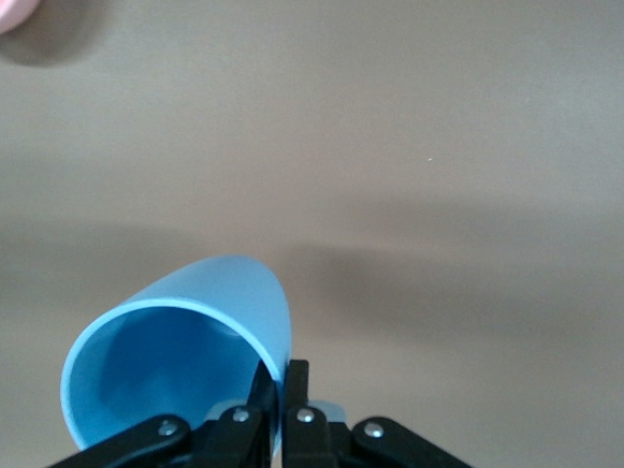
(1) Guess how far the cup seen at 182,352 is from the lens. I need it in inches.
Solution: 8.2 in.
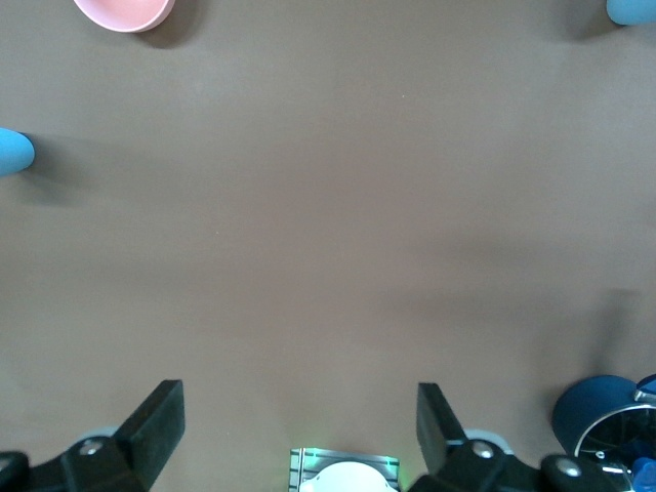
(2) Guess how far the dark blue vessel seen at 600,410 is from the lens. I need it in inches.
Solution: 23.0 in.
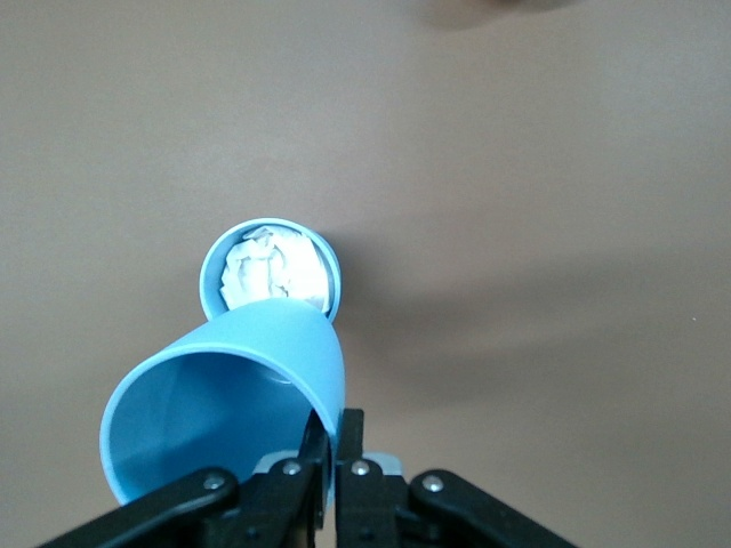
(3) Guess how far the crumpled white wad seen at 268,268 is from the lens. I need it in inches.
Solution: 11.1 in.
